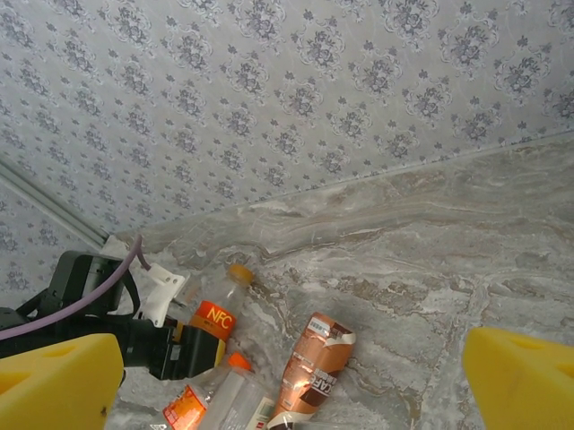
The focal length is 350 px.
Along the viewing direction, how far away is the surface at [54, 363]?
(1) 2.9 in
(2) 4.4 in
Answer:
1
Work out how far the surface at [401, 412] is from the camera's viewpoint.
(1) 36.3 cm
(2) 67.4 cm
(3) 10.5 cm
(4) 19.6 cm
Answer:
1
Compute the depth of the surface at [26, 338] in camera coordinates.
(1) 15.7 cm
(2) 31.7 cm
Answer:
2
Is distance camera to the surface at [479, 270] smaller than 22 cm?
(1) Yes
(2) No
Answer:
2
